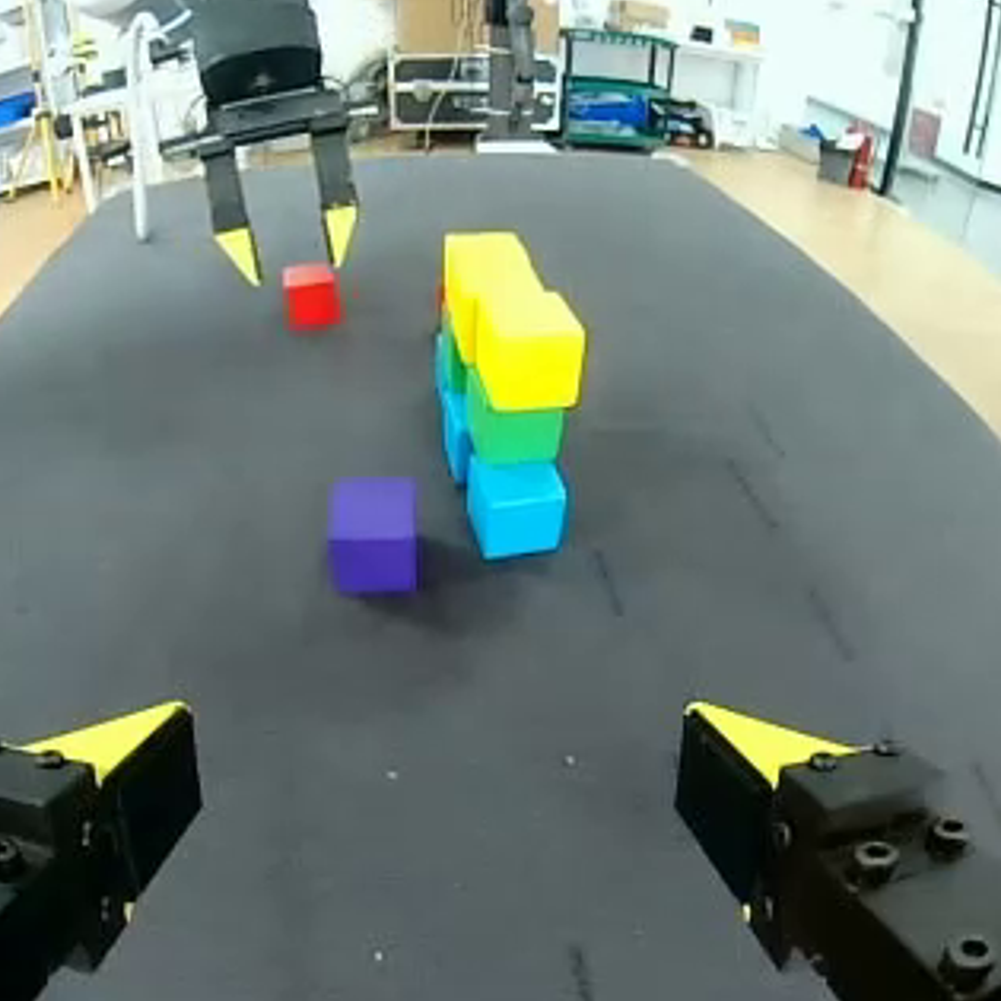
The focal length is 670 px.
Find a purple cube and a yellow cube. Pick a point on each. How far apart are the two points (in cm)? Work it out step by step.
Purple cube: pixel (373, 510), depth ~ 23.4 cm
Yellow cube: pixel (529, 335), depth ~ 21.3 cm
Difference across the image ~ 7.8 cm
Depth difference = 23.4 - 21.3 = 2.1 cm
Straight-line distance = sqrt(difference across the image**2 + depth difference**2) = sqrt(7.8**2 + 2.1**2) = 8.1 cm
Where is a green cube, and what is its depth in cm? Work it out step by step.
Pixel: (500, 436)
Edges: (467, 408), (559, 453)
Apparent size = sqrt((559 - 467)**2 + (453 - 408)**2) = 102 px
True size ~ 3.8 cm
Depth = focal length * true size / apparent size = 670 * 3.8 / 102 = 25.0 cm
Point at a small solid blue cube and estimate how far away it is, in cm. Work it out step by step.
Pixel: (516, 500)
Edges: (517, 465), (517, 554)
Apparent size = 554 - 465 = 89 px
True size ~ 3.4 cm
Depth = focal length * true size / apparent size = 670 * 3.4 / 89 = 25.6 cm
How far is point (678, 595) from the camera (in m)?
0.244
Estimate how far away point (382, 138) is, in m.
3.626
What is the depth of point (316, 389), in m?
0.345
